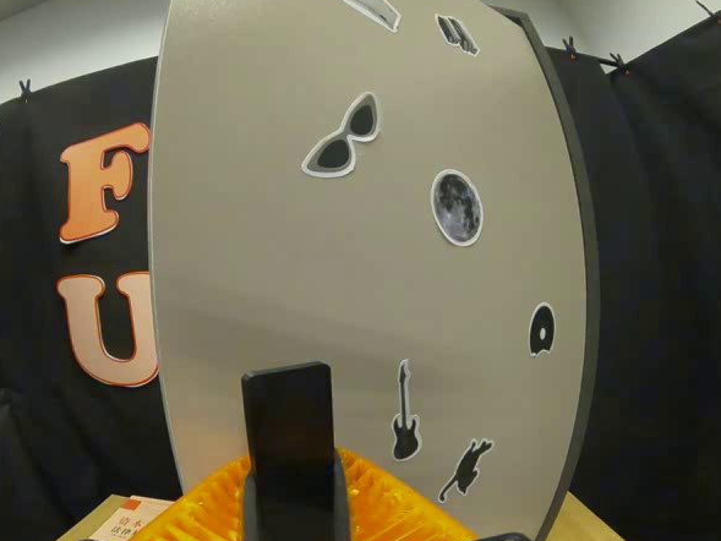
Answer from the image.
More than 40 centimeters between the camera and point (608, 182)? yes
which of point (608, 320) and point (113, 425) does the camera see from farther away point (608, 320)
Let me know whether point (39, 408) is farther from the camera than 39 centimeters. yes
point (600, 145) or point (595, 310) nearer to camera point (595, 310)
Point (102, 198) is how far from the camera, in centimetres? 73.5
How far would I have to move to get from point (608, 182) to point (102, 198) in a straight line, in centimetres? 118.9
